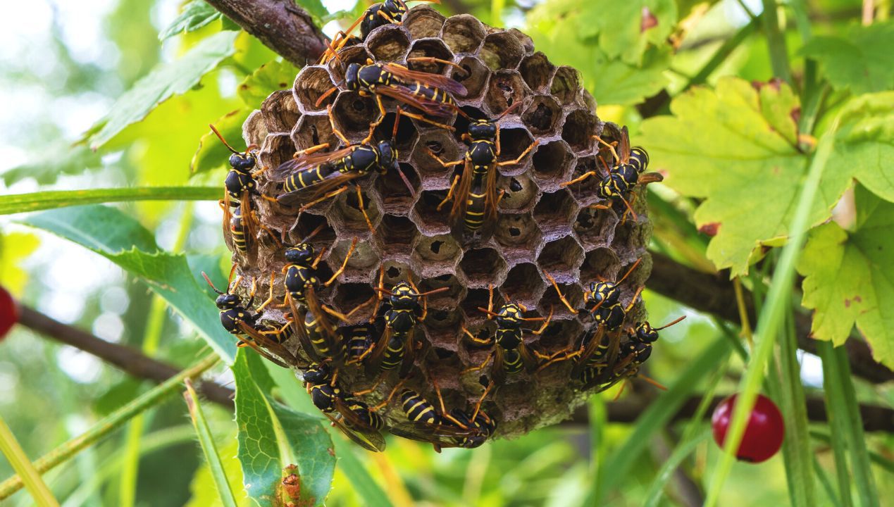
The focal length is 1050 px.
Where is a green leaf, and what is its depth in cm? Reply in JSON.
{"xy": [140, 263], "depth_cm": 15.9}
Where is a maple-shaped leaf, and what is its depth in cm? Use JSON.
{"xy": [738, 165], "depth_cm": 15.5}
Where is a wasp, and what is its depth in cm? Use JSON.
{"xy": [404, 89], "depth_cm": 12.7}
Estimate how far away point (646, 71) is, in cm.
17.1
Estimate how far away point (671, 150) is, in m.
0.158
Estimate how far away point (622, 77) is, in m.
0.171
